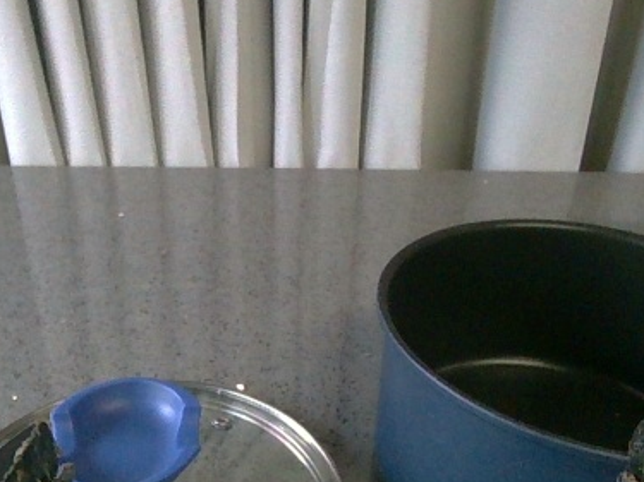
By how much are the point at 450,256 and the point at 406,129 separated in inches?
12.99

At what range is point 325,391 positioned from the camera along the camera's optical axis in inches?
14.11

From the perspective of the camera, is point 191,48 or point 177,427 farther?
point 191,48

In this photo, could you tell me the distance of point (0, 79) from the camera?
606 millimetres

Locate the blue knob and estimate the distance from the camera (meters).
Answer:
(126, 438), 0.255 meters

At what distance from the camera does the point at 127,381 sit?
0.27 m

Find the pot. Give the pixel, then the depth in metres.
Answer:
[577, 417], 0.346 metres

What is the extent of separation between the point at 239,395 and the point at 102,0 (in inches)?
15.66

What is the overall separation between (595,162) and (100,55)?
0.49 meters

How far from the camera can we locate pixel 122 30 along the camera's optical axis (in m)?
0.59

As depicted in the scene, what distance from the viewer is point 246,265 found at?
487 millimetres

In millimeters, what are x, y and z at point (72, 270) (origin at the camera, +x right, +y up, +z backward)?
(-176, -21, -473)

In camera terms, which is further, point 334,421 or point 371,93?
point 371,93

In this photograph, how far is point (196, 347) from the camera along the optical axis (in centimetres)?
39.2

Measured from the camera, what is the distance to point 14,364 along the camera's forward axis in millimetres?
368

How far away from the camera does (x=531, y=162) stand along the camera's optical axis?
2.247ft

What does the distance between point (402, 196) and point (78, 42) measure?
1.034ft

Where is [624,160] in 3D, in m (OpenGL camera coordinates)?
(0.295, 0.078, -0.701)

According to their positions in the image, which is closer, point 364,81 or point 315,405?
point 315,405
